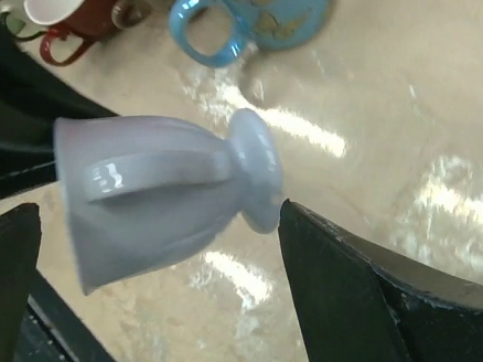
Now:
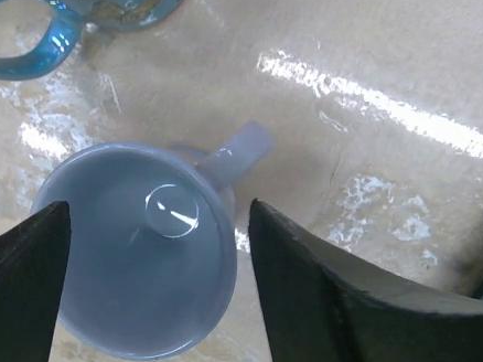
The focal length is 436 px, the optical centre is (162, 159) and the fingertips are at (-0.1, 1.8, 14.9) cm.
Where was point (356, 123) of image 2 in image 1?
[443, 115]
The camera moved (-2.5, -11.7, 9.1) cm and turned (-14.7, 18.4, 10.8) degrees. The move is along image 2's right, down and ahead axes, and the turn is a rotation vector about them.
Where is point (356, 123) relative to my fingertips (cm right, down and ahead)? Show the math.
In image 1: (443, 115)
Lens distortion: small
Without the rotation = (443, 115) rotated by (14.7, -18.4, -10.8) degrees = (264, -27)
Disparity in y = -27 - 123 = -150 px
Pixels from centre = -27 - 159 = -186 px
Depth = (focal length · move down - pixels from centre · move ahead) / disparity = (436 · (-11.7) - (-186) · 9.1) / (-150) = (-5101.2 - (-1692.6)) / (-150) = -3408.6 / (-150) = 22.7 cm
Right of the camera = (x - centre x) · depth / focal length = (356 - 162) · 22.7 / 436 = 10.1 cm
Down from the camera = (y - centre y) · depth / focal length = (123 - 159) · 22.7 / 436 = -1.9 cm
Offset = (right, down, depth) - fingertips = (10.1, -1.9, 22.7) - (-0.1, 1.8, 14.9) = (10.2, -3.7, 7.8) cm
Between the fingers? no
